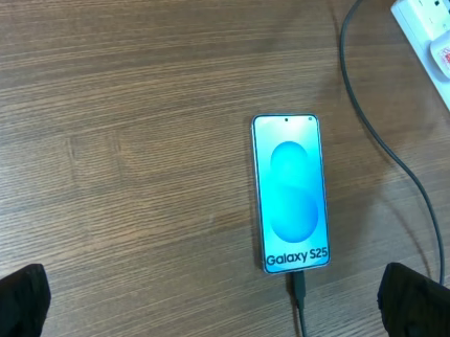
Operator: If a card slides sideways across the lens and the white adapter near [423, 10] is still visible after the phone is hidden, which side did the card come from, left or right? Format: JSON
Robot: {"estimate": "left"}
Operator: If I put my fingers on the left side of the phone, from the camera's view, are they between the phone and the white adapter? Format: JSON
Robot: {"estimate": "no"}
